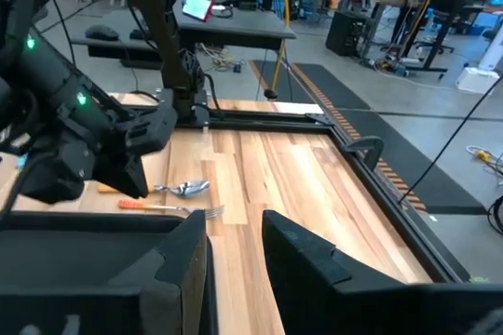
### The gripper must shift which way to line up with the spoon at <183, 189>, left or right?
left

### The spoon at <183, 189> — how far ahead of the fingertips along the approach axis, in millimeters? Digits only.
385

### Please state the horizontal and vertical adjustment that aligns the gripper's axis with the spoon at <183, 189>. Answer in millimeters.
left 56, down 160

